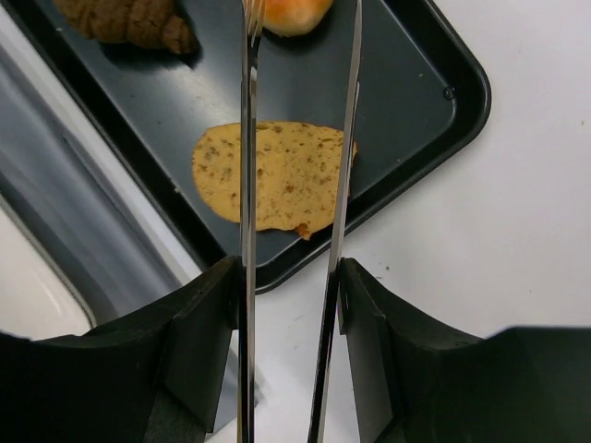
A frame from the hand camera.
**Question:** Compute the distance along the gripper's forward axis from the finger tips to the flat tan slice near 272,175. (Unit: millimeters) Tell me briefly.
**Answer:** Something like 102 mm.

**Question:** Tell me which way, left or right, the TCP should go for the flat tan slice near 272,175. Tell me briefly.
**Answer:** Looks like left.

